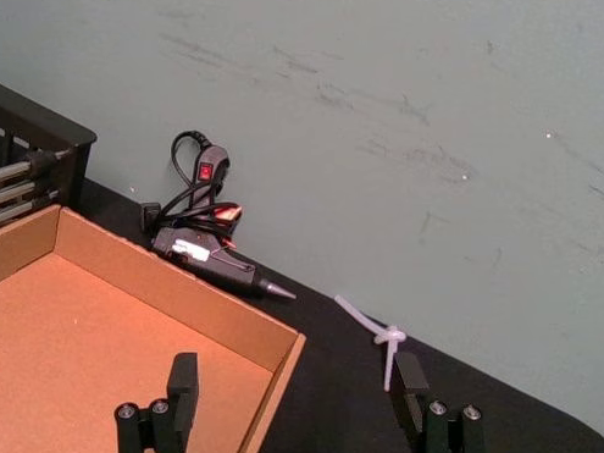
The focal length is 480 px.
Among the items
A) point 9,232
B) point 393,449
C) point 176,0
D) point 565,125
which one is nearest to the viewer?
point 9,232

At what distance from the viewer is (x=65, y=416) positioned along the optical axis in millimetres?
246

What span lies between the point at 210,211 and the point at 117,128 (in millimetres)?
134

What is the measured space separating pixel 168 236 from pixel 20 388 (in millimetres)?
158

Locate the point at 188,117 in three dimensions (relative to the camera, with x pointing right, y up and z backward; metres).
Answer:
(-0.099, 0.095, -0.413)

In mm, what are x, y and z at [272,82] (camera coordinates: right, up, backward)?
(-24, 115, -382)

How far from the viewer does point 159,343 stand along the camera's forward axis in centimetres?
31.5

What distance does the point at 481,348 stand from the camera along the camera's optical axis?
16.54 inches

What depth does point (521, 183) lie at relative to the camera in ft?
1.185

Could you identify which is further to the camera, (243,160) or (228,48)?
(243,160)

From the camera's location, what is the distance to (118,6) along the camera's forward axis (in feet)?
1.294

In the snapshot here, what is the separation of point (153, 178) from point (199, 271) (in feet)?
0.384

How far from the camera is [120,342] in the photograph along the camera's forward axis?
0.303m

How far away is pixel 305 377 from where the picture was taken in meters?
0.344

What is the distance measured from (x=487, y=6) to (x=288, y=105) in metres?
0.157

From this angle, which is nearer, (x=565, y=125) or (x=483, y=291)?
(x=565, y=125)

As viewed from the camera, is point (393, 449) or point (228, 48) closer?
point (393, 449)

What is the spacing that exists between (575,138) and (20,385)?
383mm

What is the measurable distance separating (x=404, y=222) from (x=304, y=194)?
0.282 feet

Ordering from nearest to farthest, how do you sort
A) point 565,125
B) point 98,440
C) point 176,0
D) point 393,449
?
point 98,440 → point 393,449 → point 565,125 → point 176,0

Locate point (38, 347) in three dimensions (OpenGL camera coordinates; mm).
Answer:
(-156, -72, -276)

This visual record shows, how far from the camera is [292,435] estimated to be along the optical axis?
0.973 feet

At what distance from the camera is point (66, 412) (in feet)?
0.816
